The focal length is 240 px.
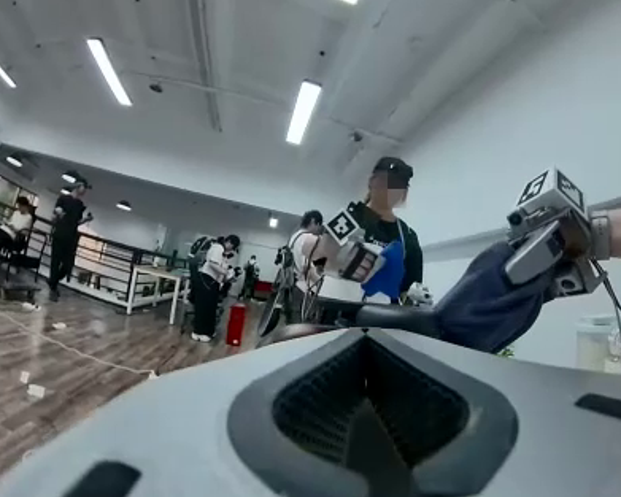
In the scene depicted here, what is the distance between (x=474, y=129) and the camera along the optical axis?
5.911 feet

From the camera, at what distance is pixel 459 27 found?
1.413 m

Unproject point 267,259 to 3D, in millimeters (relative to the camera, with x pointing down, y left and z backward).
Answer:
(271, 1024, -5854)

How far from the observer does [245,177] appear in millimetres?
4459

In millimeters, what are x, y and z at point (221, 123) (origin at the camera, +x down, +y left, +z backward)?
(-2242, 1724, -4061)

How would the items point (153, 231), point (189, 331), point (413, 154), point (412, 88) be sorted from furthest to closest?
1. point (153, 231)
2. point (189, 331)
3. point (413, 154)
4. point (412, 88)

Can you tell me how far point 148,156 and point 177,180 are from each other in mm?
764

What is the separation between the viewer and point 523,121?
4.135 ft

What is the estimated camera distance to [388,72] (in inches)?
89.58

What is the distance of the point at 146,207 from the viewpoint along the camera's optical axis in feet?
17.504

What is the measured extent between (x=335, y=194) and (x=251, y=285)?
2.898 metres

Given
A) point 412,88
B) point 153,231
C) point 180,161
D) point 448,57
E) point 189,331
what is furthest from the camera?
point 153,231

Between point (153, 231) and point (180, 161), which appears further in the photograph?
point (153, 231)

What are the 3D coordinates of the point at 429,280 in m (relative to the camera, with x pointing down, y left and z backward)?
(0.374, -1.262, -2.382)

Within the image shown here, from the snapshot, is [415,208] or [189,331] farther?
[189,331]

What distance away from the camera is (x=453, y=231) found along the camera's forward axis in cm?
202.6

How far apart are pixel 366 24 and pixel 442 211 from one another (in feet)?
6.880

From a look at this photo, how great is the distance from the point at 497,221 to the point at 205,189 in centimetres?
450.3

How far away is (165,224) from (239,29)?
14.966ft

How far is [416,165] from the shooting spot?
8.978ft

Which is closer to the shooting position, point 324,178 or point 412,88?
point 412,88

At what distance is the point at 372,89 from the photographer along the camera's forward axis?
2.606 metres

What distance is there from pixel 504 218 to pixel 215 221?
222.10 inches
